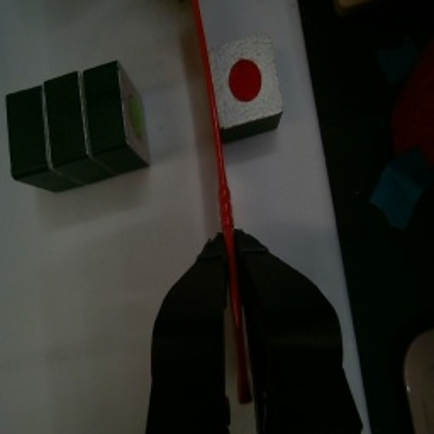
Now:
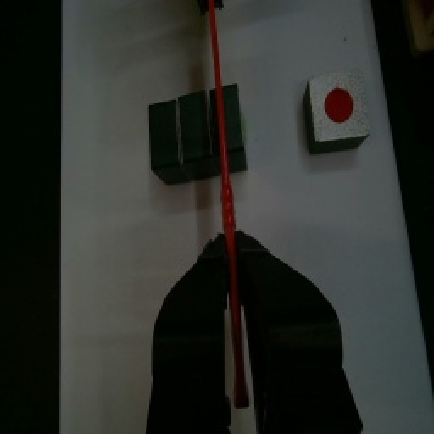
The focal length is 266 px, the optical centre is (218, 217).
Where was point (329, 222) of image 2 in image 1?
[248, 220]
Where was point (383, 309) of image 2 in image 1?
hidden
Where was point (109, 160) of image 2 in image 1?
out of view
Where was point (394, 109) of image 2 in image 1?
[317, 78]
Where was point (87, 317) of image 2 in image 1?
out of view
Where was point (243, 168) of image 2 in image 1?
[142, 165]
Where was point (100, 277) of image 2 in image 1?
out of view
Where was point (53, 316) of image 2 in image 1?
out of view
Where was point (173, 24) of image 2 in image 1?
out of view
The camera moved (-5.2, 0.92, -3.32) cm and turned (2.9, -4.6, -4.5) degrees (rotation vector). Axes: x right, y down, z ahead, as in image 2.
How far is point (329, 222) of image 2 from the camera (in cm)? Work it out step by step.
Match in image 1: (248, 220)
Lens distortion: small
Without the rotation = (248, 220) rotated by (-2.9, 4.6, 4.5) degrees = (269, 237)
Disparity in x = 269 - 329 = -60 px
Pixels from centre = 269 - 218 = 51 px
Depth = (focal length * move right - pixels from centre * move ahead) / disparity = (266 * (-5.2) - 51 * (-3.32)) / (-60) = (-1383.2 - (-169.32)) / (-60) = -1213.88 / (-60) = 20.2 cm
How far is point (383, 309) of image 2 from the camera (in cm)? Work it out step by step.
Match in image 1: hidden, so can't triangulate
Estimated depth: about 18.7 cm
